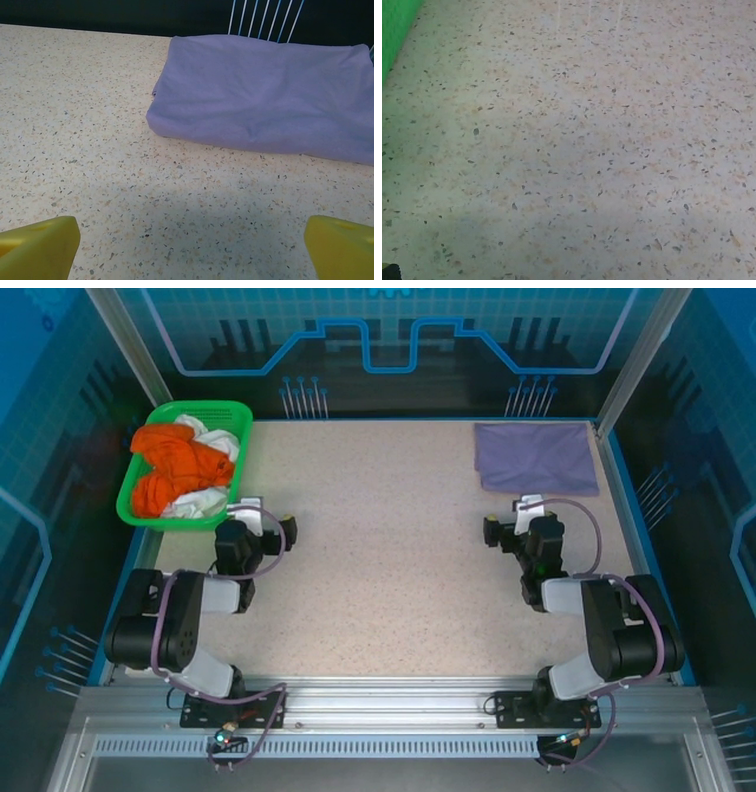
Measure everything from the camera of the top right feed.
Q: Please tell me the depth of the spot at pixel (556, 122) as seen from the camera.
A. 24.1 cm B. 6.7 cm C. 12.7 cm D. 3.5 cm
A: A
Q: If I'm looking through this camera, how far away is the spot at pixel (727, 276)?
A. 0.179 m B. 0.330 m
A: A
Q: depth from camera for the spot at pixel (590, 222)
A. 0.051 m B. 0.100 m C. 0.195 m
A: C
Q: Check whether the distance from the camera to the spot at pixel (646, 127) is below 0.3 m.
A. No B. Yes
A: B
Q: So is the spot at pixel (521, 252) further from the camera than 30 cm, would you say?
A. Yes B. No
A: B
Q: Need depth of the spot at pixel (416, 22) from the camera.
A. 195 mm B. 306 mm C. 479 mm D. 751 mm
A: B
